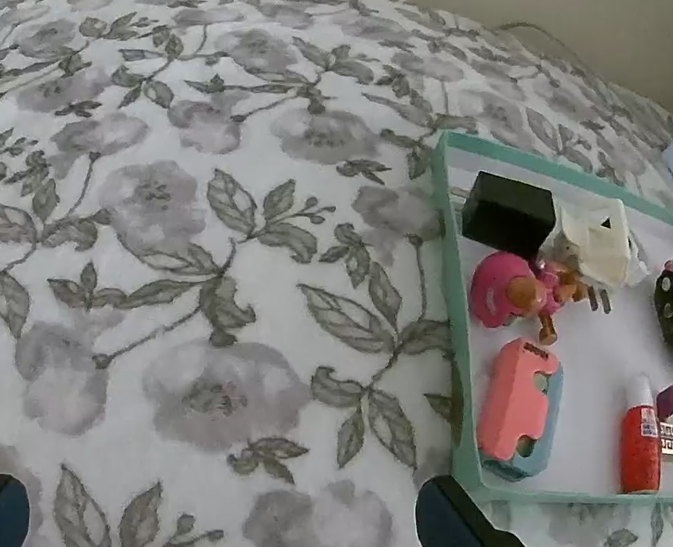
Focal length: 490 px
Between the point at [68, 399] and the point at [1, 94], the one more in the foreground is the point at [68, 399].
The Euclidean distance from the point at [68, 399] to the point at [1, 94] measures 28.6 cm.
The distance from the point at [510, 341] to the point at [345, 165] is 15.4 cm.
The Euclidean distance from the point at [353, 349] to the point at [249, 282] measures 6.6 cm.
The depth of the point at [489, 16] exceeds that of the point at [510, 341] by 27.2 cm.
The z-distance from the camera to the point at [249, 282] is 26.1 cm.
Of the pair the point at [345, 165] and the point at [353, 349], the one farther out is the point at [345, 165].
